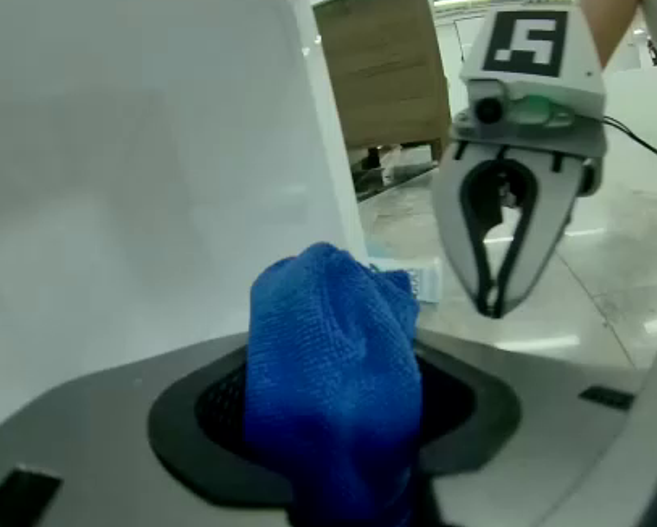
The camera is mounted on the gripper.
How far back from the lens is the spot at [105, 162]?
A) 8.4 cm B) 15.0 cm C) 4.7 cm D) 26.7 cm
B

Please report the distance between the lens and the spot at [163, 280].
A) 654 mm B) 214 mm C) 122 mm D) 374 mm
B

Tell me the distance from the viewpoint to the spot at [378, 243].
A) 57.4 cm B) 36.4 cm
A

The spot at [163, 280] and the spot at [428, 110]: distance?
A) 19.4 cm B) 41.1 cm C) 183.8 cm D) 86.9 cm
D

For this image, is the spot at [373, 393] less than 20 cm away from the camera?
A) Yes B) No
A

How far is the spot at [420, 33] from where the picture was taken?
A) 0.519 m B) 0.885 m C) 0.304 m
A

